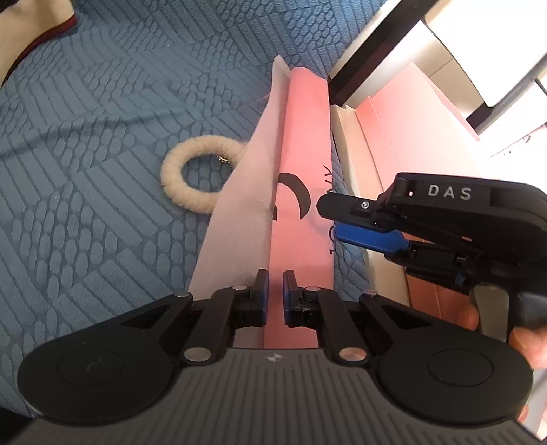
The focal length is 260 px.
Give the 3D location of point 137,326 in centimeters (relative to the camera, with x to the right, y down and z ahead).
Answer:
(-4.4, 3.4, 7.5)

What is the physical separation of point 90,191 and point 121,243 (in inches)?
1.67

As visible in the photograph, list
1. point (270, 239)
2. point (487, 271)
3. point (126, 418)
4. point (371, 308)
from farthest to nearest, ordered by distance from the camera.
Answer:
point (270, 239), point (487, 271), point (371, 308), point (126, 418)

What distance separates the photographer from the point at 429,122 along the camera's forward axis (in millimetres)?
272

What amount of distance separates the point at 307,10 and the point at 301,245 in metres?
0.272

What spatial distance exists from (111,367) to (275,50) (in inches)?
13.61

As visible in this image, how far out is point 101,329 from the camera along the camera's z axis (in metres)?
0.063

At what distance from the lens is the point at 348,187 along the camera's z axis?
0.947 ft

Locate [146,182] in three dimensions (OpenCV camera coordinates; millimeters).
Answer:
(-88, -28, 170)

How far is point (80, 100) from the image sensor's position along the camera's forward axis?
6.37 inches

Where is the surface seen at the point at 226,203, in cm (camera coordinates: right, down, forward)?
(-3.1, -1.3, 17.7)

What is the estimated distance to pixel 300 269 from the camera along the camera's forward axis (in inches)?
6.54

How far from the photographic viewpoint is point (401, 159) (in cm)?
30.3

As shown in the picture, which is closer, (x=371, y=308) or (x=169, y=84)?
(x=371, y=308)

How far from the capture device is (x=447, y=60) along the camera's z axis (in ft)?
1.793

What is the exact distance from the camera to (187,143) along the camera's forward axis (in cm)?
18.5

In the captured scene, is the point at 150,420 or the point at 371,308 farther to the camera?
the point at 371,308

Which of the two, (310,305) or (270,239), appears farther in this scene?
(270,239)

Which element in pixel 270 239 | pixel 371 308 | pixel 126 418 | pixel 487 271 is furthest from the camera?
pixel 270 239

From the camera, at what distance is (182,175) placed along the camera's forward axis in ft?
0.611

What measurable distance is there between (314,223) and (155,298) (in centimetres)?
11.4

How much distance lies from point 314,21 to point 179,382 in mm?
350

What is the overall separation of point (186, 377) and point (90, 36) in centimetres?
32.0
